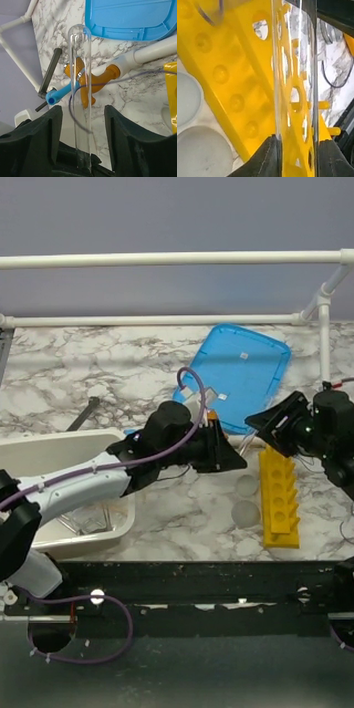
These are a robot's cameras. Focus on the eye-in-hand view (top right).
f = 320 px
How far back from the lens is the spot at pixel x=236, y=131? A rough figure will do.
30 centimeters
Estimate the real-world distance between the spot at pixel x=328, y=22 and the spot at pixel x=211, y=84. A rough figure will do.
16 centimeters
need distance the spot at pixel x=311, y=41 to the spot at pixel x=236, y=131
A rough figure will do.
20 centimeters
Report the depth difference of the spot at pixel x=189, y=51 with respect to the spot at pixel x=290, y=143. A rough figure will do.
15 centimeters
What is the Euclidean distance between the spot at pixel x=189, y=51 and the spot at pixel x=290, y=143? A rough figure will do.
18 centimeters
Is the spot at pixel x=311, y=41 out past 19 centimeters from the camera?
no
Is the spot at pixel x=211, y=84 less than 19 centimeters from the camera?
no
